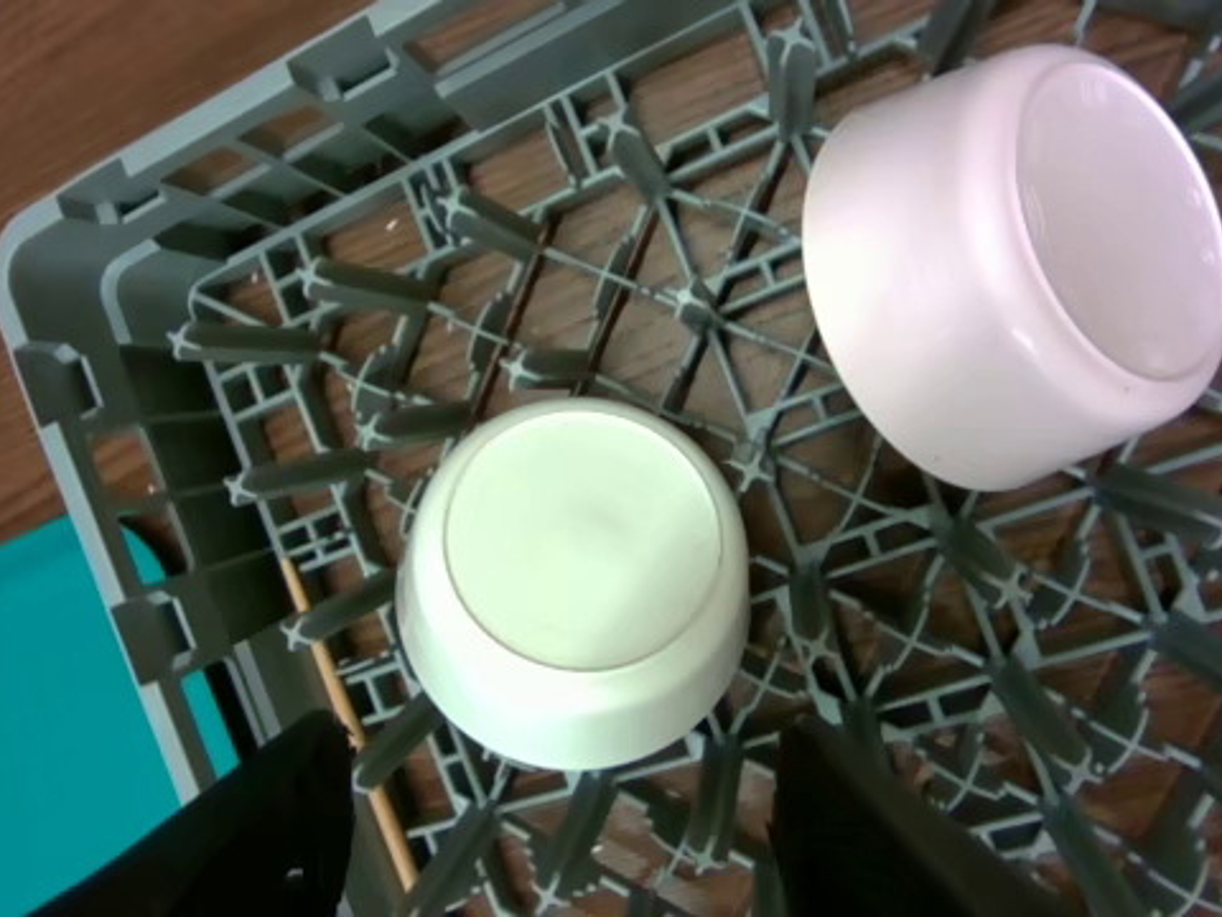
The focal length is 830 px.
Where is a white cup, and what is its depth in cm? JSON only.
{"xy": [1017, 250], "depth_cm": 17.8}
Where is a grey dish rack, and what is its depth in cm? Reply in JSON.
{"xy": [238, 334], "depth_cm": 29.7}
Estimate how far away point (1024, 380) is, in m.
0.186
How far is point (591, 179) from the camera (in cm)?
31.0
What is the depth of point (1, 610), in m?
0.421
